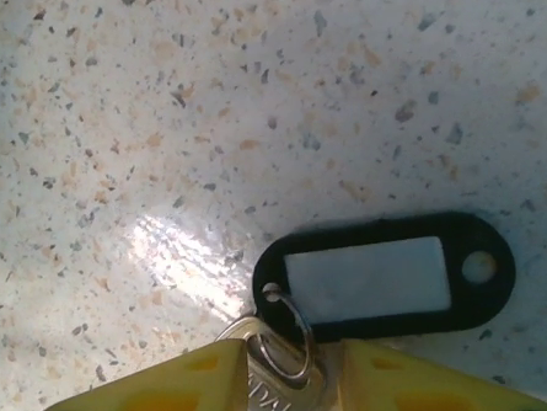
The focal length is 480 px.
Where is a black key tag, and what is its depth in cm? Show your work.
Position in the image: (435, 272)
Opposite edges: (252, 290), (514, 265)
Size in pixels = √((514 - 252)² + (290 - 265)²) = 263 px
Physical size ≈ 5.0 cm
Distance = focal length · physical size / size in pixels = 480 · 5.0 / 263 = 9.1 cm
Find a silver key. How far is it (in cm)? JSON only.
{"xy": [282, 404], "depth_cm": 10.1}
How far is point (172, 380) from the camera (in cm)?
7.4
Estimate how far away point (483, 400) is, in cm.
6.7
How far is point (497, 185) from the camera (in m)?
0.09
